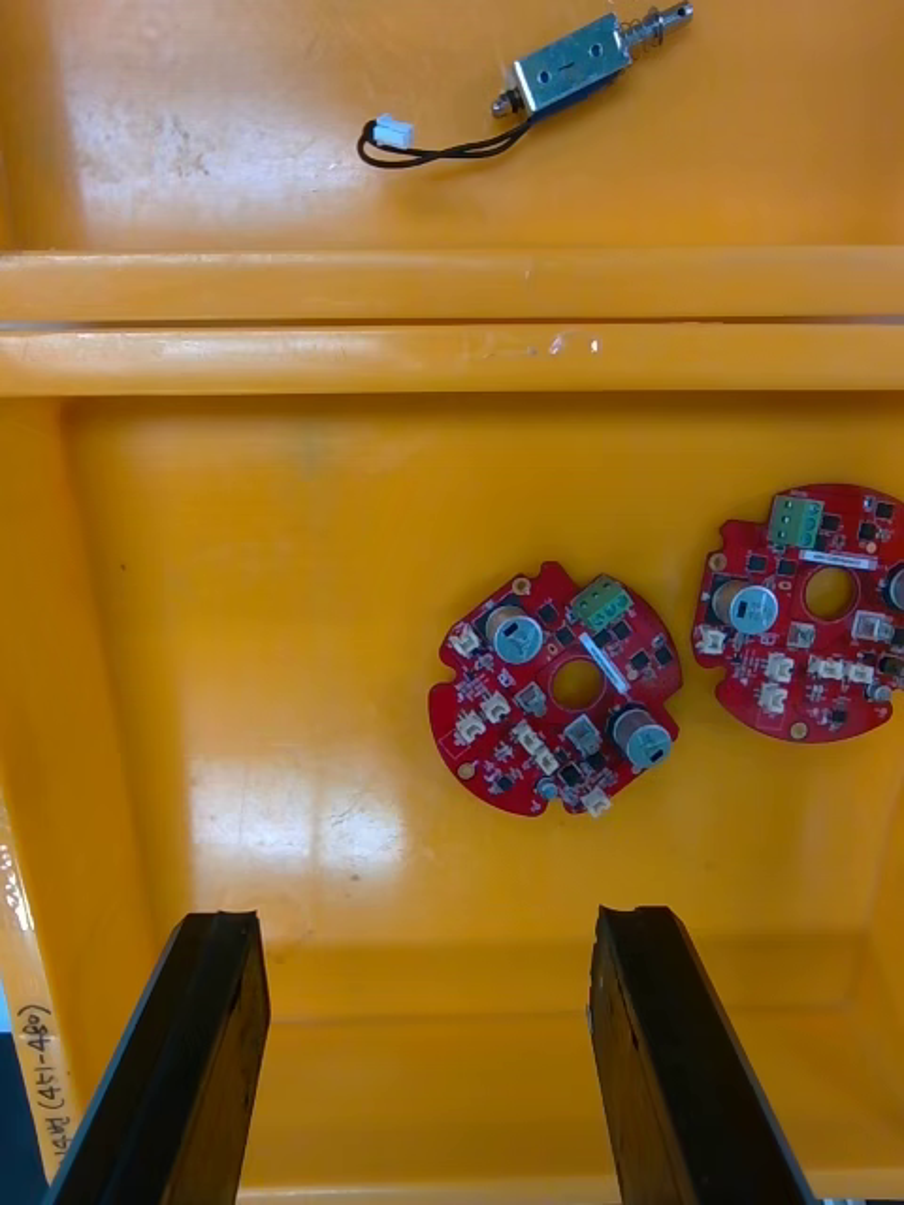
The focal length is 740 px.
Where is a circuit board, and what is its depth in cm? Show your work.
Position in the image: (503, 725)
Opposite edges: (459, 778), (652, 612)
Span in the image = sqrt((652 - 459)**2 + (778 - 612)**2) = 255 px
Actual span ~ 9.0 cm
Distance = focal length * actual span / span in the image = 740 * 9.0 / 255 = 26.1 cm
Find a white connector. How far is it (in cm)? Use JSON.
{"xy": [385, 132], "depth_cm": 16.9}
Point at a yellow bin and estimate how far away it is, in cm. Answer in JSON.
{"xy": [253, 441], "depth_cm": 24.0}
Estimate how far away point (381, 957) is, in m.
0.309
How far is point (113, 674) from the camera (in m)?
0.266
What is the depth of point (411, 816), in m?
0.287
